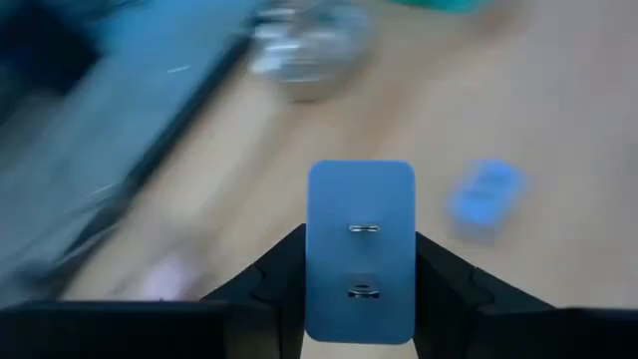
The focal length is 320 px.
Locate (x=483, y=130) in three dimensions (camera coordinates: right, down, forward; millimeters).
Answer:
(144, -47, 285)

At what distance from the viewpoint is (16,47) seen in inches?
74.40

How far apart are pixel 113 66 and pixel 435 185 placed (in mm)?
2297

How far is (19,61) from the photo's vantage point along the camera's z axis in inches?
75.68

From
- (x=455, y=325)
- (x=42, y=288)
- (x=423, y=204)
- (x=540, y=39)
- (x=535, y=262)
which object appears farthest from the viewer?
(x=42, y=288)

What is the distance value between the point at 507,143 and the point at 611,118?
3.00 inches

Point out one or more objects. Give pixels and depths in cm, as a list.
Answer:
- lavender-blue block [360, 248]: 8.0 cm

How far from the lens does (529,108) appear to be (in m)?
0.28

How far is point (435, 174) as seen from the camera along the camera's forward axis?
28.5 centimetres

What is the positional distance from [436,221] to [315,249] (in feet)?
0.69

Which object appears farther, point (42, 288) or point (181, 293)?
point (42, 288)

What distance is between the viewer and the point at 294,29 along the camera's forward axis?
0.33m

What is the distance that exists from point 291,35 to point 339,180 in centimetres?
29.8

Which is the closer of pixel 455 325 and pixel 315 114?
pixel 455 325

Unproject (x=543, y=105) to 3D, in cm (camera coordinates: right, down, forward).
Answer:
(19.1, -6.7, 27.5)

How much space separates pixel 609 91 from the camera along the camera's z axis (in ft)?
0.86

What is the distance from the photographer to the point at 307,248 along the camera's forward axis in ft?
0.27

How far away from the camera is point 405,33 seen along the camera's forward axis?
358mm
